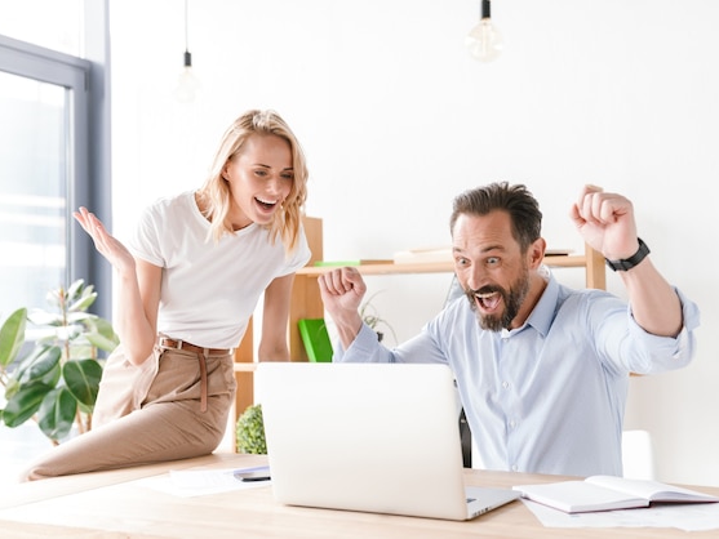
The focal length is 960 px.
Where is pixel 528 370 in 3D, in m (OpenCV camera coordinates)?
(0.36, 0.21, 2.03)

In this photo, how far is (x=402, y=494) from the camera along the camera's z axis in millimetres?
1429

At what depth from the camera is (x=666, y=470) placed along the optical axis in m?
3.18

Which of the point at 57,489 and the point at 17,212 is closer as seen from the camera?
the point at 57,489

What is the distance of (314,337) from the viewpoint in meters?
3.54

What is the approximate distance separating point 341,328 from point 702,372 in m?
1.56

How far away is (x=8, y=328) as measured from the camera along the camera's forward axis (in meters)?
3.49

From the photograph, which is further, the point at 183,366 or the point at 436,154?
the point at 436,154

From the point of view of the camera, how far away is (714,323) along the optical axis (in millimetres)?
3108

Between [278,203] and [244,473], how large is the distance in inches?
31.3

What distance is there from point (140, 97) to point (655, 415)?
255 centimetres

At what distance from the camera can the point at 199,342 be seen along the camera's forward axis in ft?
7.82

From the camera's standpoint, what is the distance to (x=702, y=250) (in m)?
3.12

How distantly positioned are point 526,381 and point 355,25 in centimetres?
212

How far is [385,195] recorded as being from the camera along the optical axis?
3648 millimetres

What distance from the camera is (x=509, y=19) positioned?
11.3ft

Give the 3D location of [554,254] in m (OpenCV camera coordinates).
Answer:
(0.63, -0.05, 3.07)

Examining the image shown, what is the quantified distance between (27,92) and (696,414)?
9.71ft

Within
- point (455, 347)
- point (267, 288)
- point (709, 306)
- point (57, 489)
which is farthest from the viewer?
point (709, 306)

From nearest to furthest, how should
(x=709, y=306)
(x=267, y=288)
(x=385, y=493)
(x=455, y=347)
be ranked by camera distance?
(x=385, y=493)
(x=455, y=347)
(x=267, y=288)
(x=709, y=306)

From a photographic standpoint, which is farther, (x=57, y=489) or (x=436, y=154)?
(x=436, y=154)

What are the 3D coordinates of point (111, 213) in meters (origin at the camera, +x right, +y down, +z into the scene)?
(-1.11, -0.25, 4.29)

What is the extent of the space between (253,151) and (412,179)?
1304 millimetres
